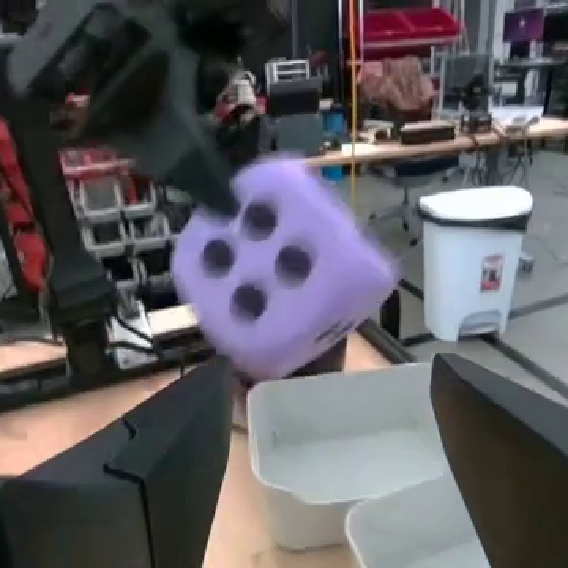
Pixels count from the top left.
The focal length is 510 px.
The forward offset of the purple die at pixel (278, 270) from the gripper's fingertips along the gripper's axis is 11.3 centimetres.
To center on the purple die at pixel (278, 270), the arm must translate left.
